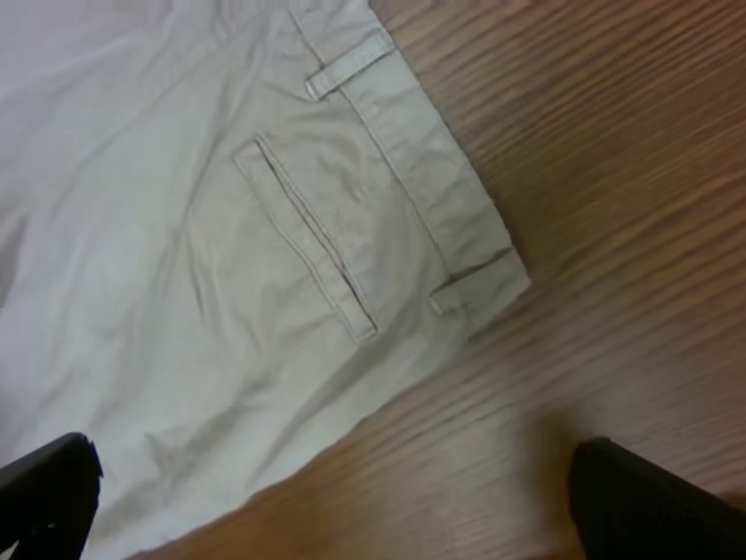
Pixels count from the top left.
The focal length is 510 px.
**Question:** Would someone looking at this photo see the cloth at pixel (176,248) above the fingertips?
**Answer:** Yes.

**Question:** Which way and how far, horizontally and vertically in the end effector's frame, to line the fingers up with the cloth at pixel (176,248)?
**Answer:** It's 0.107m to the left and 0.051m down.

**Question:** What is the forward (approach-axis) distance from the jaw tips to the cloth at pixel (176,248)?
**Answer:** It's 0.245m.

